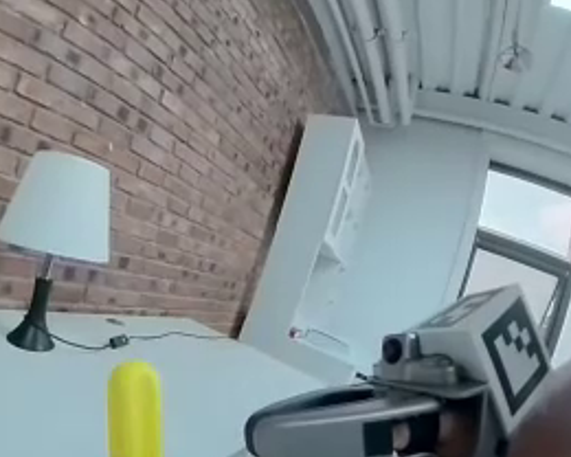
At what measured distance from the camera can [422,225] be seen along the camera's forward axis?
9.201ft

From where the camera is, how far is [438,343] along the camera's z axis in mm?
218

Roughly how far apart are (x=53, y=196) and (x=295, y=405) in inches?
18.61

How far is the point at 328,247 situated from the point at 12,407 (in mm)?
1701

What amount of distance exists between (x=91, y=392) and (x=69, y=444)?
15.3cm

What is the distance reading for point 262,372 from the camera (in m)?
0.931

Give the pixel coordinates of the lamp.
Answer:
(56,214)

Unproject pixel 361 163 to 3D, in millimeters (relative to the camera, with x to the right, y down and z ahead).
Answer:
(457, -386, 2156)

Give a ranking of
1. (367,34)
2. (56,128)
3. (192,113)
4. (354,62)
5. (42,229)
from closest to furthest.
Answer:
(42,229)
(56,128)
(192,113)
(367,34)
(354,62)

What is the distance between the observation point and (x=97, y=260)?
495 millimetres

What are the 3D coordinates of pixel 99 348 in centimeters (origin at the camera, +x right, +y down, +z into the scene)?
(-38.7, 25.6, 60.1)

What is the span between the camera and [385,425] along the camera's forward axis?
16.6 cm

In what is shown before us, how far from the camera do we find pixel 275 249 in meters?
1.796

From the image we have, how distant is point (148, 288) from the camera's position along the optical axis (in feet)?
3.512

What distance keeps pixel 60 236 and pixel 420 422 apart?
50.2cm

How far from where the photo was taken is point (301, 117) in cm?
203.9

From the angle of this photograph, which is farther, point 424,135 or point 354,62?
point 424,135

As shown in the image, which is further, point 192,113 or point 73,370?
point 192,113
